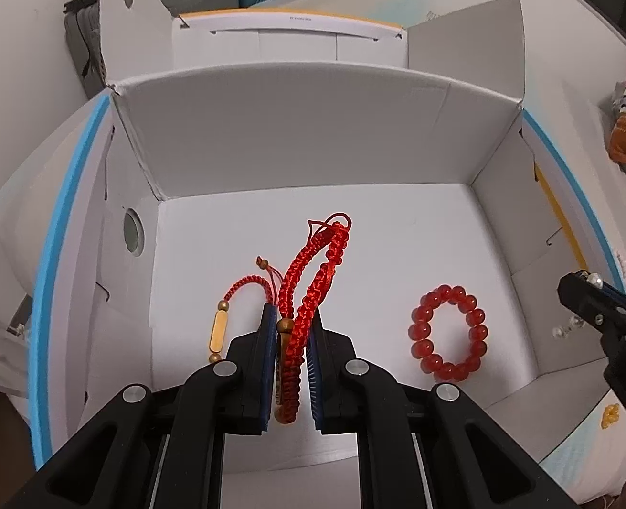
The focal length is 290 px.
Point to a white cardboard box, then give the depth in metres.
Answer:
(315, 145), 0.217 metres

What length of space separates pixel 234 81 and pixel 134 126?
76mm

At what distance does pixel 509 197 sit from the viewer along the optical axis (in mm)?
241

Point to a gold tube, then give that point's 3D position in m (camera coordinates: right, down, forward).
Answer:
(224, 312), at (-0.061, 0.041, 0.195)

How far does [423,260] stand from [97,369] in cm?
24.6

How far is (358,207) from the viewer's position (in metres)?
0.258

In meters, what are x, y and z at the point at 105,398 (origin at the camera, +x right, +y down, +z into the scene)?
(-0.102, 0.075, 0.107)

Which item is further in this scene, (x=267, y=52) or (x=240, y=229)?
(x=267, y=52)

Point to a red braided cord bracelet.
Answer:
(311, 274)

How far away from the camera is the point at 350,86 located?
0.174 m

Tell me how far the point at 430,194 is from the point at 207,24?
35.2 centimetres

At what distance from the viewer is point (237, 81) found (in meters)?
0.154

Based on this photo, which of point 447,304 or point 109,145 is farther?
point 447,304

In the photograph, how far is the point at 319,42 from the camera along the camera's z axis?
331 millimetres

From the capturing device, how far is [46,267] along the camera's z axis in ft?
0.261

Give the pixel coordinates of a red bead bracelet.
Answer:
[447, 334]

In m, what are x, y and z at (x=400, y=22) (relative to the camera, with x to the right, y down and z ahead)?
(0.268, -0.654, 0.619)

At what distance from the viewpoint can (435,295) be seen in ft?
0.711

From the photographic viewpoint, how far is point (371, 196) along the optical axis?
0.266 metres

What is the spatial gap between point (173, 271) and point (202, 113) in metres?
0.120

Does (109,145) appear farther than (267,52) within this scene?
No
